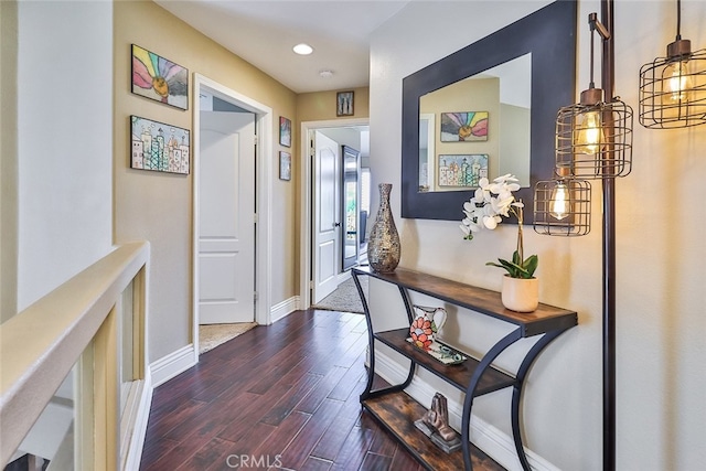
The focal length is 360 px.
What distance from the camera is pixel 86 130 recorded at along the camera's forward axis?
87.0 inches

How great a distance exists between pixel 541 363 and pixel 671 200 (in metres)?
0.75

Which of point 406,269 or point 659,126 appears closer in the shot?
point 659,126

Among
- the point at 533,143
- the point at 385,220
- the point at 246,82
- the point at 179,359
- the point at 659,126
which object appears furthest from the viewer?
the point at 246,82

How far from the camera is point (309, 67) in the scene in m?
3.36

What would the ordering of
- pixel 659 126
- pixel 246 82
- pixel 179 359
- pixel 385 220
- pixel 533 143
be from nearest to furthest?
1. pixel 659 126
2. pixel 533 143
3. pixel 385 220
4. pixel 179 359
5. pixel 246 82

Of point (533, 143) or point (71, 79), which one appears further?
point (71, 79)

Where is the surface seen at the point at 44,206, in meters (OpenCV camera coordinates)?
(-2.04, -0.19, 2.40)

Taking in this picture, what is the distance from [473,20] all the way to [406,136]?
686 mm

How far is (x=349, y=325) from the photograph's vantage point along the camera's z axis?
3.64 m

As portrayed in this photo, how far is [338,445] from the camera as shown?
1806 millimetres

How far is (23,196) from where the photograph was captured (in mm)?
2459

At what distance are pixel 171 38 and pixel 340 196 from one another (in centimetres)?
305

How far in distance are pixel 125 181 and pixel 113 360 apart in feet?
4.46

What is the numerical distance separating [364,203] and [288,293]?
4256mm

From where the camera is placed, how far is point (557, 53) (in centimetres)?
137

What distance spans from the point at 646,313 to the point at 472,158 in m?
0.96

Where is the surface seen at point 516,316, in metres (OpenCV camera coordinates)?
(0.57, 0.28, 1.26)

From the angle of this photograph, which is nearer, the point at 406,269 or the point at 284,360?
the point at 406,269

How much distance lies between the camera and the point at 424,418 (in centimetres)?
188

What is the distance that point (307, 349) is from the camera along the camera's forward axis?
304cm

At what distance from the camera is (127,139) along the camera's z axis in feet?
7.16

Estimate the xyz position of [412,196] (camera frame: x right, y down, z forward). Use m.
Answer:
(0.36, -0.23, 2.18)
